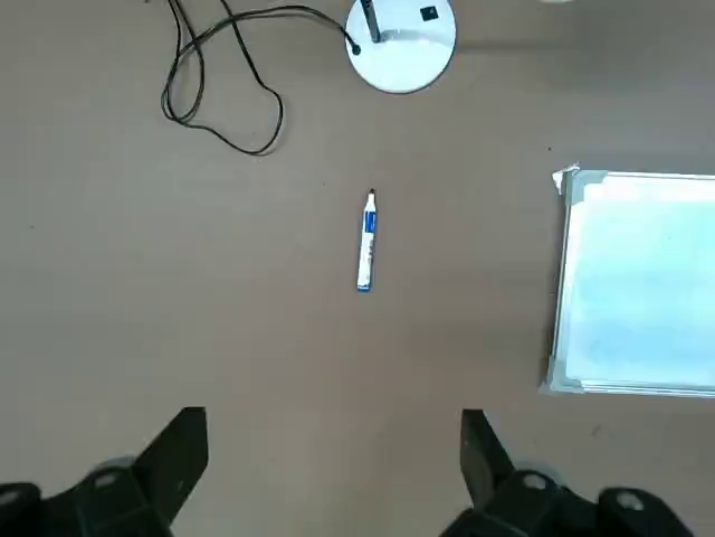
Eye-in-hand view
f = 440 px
### Find the distance between the marker and the camera.
Options: 1.43 meters | 0.58 meters | 0.37 meters | 0.91 meters
0.58 meters

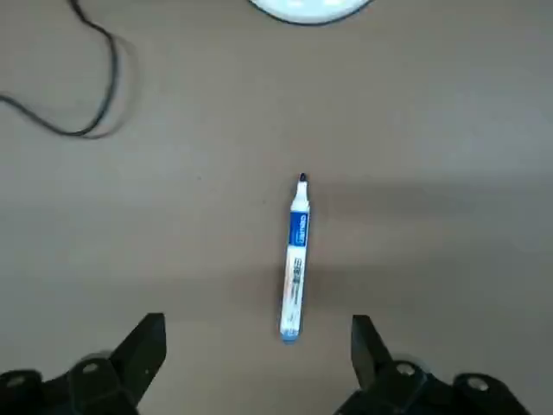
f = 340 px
### Find the distance between the marker and the camera.
Options: 0.27 meters | 0.49 meters
0.27 meters

